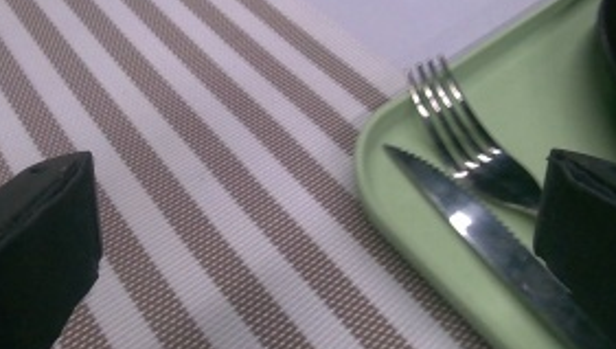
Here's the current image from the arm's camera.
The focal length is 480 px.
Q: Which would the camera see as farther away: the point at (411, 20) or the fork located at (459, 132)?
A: the point at (411, 20)
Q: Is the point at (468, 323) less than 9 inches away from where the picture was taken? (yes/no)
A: yes
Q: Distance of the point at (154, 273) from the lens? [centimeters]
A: 14.8 centimeters
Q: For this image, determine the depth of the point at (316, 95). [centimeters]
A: 19.8 centimeters
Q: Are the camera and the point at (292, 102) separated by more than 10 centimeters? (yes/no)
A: yes
